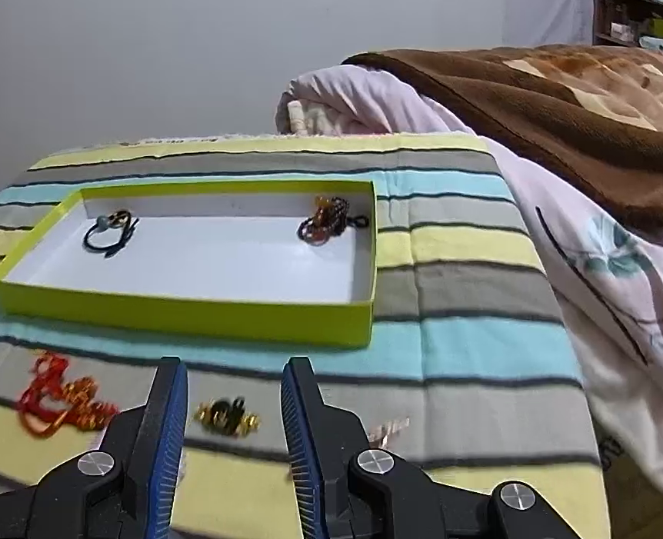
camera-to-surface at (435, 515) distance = 6.9 centimeters.
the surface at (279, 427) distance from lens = 23.5 centimeters.
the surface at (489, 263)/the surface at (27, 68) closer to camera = The surface at (489, 263).
